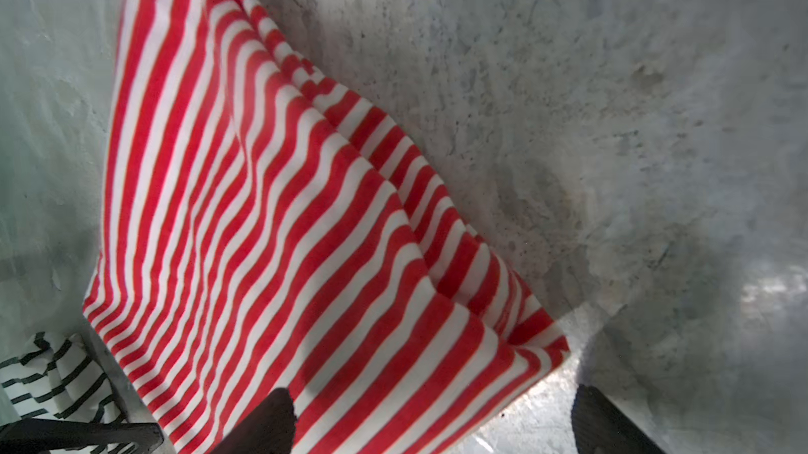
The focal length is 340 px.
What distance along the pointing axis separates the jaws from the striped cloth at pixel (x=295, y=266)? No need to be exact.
About 3 cm
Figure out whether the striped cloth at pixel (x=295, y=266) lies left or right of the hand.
Left
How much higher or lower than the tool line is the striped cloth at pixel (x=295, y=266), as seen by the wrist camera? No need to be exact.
Up: 2 cm
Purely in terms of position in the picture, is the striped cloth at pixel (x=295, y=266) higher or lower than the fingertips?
Higher
